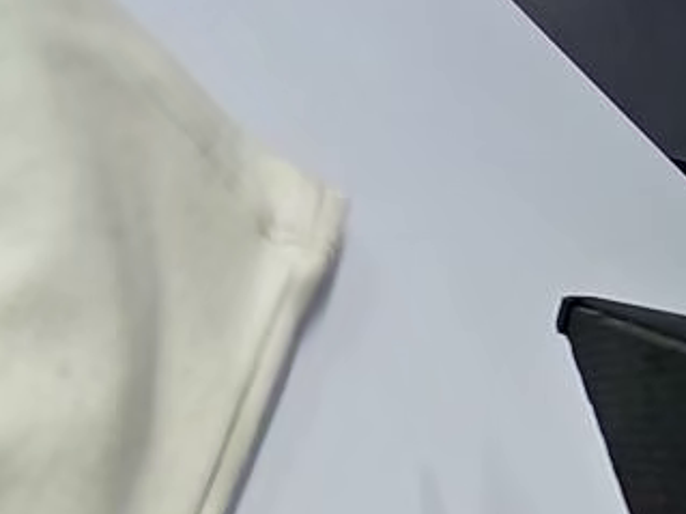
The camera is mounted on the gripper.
Query: Checking: how far is the spot at pixel 231,226 from the spot at pixel 39,338 in centimeters? Tell me briefly.
Result: ~5 cm
Query: Which is closest to the camera between the spot at pixel 138,454 and the spot at pixel 231,226? Tell me briefly.
Result: The spot at pixel 138,454 is closest.
Query: distance camera the spot at pixel 222,136
(in centimeters) Tell me briefly.
Result: Roughly 13 cm from the viewpoint.
Query: how far is it the spot at pixel 138,454 to the spot at pixel 222,136
(in centimeters) Tell me briefly.
Result: Around 7 cm.
Query: camera to the spot at pixel 67,211 distance pls
(in centimeters) Tell me briefly.
Result: Roughly 10 cm from the viewpoint.
